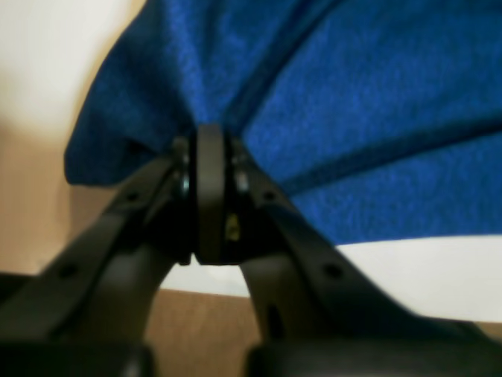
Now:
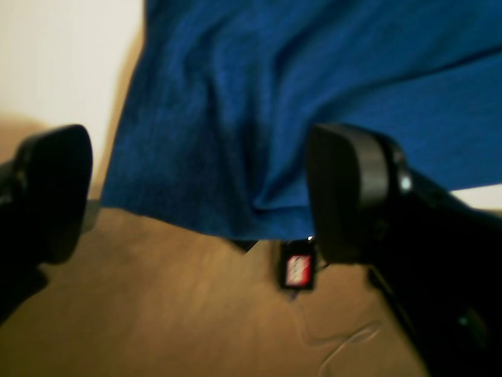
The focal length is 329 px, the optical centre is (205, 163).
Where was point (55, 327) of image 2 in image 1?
hidden
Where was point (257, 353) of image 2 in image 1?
out of view
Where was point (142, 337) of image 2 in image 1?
hidden
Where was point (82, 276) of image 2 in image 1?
hidden
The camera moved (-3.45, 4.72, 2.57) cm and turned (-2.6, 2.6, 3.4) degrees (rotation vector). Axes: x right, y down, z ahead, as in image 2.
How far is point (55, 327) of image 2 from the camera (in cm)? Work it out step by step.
Match in image 1: hidden, so can't triangulate
Estimated depth ≈ 103.7 cm
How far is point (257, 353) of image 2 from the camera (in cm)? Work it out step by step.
Match in image 1: out of view, so can't triangulate
Estimated depth ≈ 100.9 cm
